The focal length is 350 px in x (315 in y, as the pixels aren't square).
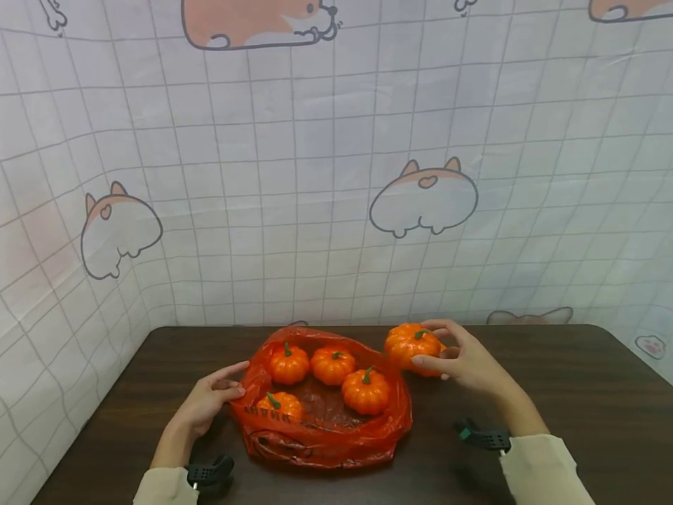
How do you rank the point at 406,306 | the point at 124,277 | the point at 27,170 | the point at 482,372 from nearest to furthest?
the point at 27,170
the point at 482,372
the point at 124,277
the point at 406,306

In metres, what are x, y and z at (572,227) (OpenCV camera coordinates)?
(0.482, -0.058, 0.783)

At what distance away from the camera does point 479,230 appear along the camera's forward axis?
76.5 centimetres

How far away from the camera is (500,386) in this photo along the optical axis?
0.479m

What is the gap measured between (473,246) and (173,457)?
68.8cm

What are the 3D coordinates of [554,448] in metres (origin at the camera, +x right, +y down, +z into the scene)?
(0.237, 0.238, 0.415)

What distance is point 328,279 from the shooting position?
78.2cm

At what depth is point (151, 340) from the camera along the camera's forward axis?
2.514 ft

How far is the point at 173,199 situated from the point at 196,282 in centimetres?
22.3

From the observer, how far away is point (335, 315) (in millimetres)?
843

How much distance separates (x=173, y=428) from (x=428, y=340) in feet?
1.321

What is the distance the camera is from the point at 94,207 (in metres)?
0.524

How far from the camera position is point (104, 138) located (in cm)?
53.8

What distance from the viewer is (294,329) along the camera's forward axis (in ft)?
2.158

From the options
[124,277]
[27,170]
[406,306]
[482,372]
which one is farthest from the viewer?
[406,306]

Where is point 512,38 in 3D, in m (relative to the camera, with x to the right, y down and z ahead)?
(0.276, -0.376, 0.590)

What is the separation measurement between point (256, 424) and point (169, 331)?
16.78 inches

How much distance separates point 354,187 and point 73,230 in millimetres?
474

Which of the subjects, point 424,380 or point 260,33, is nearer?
point 260,33

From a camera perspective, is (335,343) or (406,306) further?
(406,306)

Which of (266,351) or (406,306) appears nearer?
(266,351)

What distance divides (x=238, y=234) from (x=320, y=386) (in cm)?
36.1

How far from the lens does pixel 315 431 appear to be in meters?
0.495
